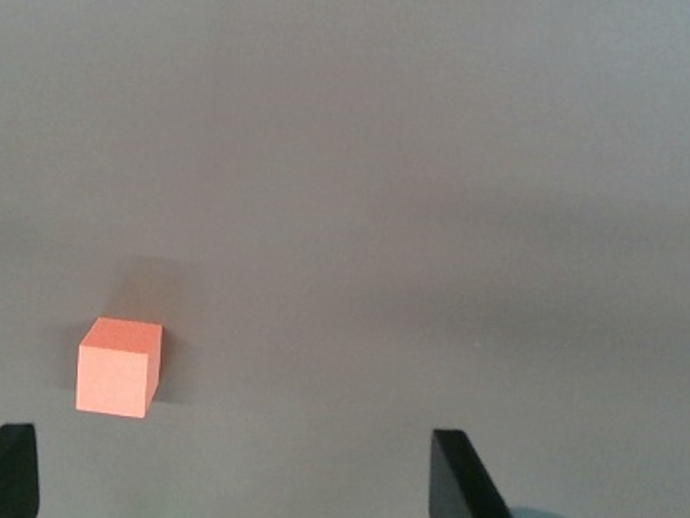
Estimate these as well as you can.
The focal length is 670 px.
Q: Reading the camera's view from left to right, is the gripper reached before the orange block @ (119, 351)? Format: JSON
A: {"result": "no"}
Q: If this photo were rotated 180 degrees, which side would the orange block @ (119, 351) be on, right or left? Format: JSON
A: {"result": "right"}
